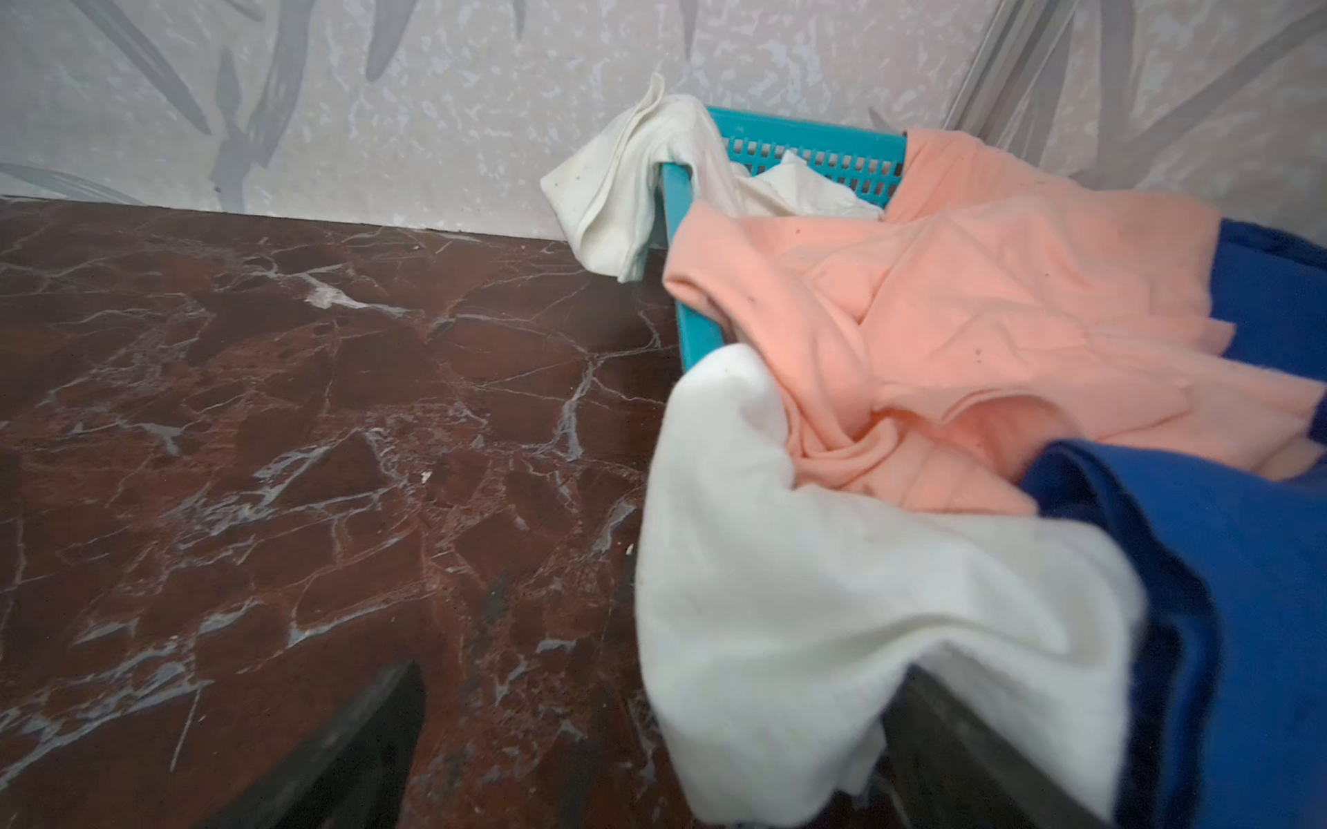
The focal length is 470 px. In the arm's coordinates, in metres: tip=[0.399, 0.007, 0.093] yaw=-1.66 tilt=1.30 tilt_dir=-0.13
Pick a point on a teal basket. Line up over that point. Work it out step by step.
Teal basket: pixel (811, 147)
Going straight down, the gripper lands at: (611, 791)
Offset right in the picture: about 0.127 m
Offset up in the picture: about 0.347 m
Picture right, in the arm's axes = (cos(yaw), sin(yaw)) = (cos(-1.66), sin(-1.66)) = (-0.089, -0.996)
Picture up, in the arm's axes = (-sin(yaw), cos(yaw)) = (0.996, -0.089)
Move = offset right * picture right + offset up * picture up = 0.127 * (-0.089, -0.996) + 0.347 * (0.996, -0.089) = (0.334, -0.157) m
New position = tip + move = (0.399, 0.007) + (0.334, -0.157) = (0.733, -0.150) m
Distance to move = sqrt(0.334^2 + (-0.157)^2) = 0.369 m
Lined up before moving (within 0.02 m)? 0.369 >= 0.02, so no
